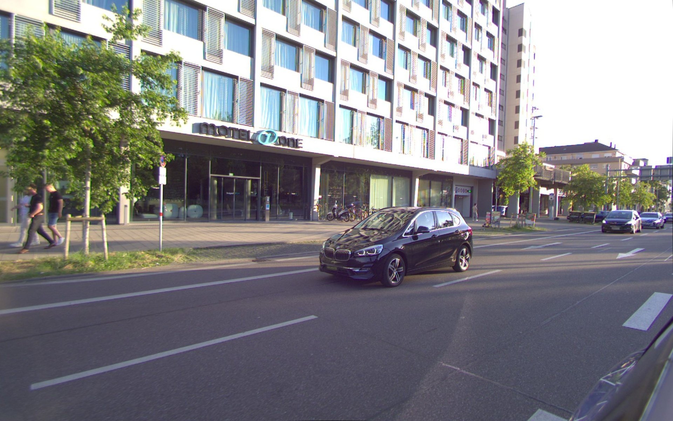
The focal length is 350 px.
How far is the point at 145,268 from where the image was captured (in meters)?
8.46

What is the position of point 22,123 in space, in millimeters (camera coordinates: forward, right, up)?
(6854, -6090, 1566)

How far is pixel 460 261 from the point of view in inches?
333

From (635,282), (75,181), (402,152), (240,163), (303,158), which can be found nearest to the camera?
(635,282)

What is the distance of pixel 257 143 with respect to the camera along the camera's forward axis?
18.9 metres

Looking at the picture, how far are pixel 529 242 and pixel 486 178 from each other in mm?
25078

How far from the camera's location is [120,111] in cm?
843

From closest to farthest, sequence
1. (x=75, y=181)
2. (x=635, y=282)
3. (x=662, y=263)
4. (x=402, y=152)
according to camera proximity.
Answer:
1. (x=635, y=282)
2. (x=75, y=181)
3. (x=662, y=263)
4. (x=402, y=152)

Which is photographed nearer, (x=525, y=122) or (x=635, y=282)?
(x=635, y=282)

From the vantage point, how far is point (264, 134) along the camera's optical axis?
61.9ft

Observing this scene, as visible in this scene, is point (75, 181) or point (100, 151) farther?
point (100, 151)

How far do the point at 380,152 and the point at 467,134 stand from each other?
12845 mm

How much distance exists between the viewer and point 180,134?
668 inches

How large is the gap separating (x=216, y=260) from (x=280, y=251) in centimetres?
240

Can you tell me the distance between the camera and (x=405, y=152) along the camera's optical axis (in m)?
27.0

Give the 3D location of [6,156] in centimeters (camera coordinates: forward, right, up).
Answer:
(712, -665, 98)

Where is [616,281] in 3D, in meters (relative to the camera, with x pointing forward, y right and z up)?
(7.27, 5.93, -1.50)

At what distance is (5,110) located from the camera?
725 centimetres

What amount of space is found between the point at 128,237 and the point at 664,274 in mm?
15474

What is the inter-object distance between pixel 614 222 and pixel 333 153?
20.4 m

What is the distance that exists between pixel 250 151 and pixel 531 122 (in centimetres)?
6445

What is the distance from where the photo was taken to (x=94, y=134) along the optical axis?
839cm

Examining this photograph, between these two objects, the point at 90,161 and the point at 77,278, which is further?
the point at 90,161
